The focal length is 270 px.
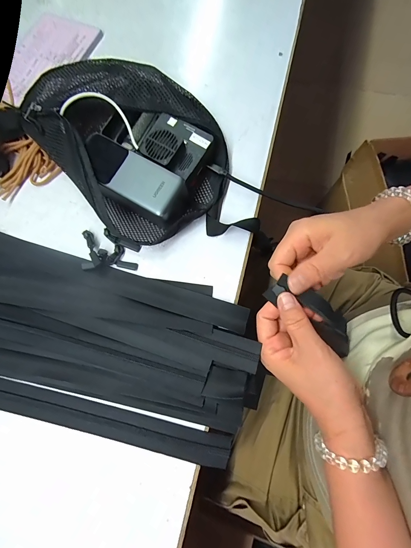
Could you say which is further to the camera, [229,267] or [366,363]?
[229,267]

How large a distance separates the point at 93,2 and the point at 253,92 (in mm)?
308

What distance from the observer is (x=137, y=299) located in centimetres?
30.5

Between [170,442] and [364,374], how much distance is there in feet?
0.701

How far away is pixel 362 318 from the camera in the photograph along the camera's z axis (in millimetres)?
328

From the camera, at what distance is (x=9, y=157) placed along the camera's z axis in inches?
14.32

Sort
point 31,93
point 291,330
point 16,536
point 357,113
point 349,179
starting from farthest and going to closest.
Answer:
point 357,113 → point 349,179 → point 31,93 → point 16,536 → point 291,330

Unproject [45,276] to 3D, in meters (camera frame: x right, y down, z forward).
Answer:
(-0.189, 0.003, 0.315)

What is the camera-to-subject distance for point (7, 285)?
31.1cm

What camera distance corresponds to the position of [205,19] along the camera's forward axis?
41.9 centimetres

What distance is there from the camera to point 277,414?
1.191 feet

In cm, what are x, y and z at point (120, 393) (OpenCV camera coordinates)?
(-9.1, 12.7, 28.2)

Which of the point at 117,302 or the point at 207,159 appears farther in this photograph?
the point at 207,159

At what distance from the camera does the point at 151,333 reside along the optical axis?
29.2 centimetres

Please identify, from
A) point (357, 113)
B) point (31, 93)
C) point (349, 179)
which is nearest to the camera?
point (31, 93)

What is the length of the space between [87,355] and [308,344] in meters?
0.226

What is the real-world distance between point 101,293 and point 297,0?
55.3cm

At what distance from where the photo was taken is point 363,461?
0.207 meters

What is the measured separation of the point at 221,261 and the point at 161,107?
206 millimetres

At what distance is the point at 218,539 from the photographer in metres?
0.619

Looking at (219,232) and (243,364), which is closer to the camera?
(243,364)

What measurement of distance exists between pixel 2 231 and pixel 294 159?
1738 mm

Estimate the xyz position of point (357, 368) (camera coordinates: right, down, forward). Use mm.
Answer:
(163, 102, 285)
